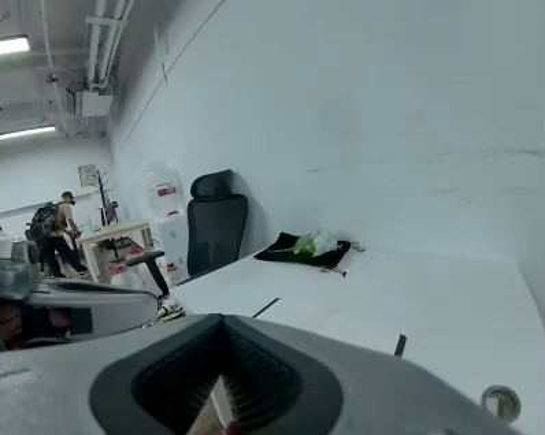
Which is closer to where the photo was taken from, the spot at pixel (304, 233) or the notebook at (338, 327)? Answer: The notebook at (338, 327).
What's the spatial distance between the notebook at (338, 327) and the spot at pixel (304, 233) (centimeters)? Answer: 56.1 cm.
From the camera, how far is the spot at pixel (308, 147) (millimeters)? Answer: 822 mm.
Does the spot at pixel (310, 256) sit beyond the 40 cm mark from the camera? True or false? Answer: True.
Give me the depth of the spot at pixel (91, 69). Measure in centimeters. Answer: 153.7 cm.
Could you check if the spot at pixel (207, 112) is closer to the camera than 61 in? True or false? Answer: True.
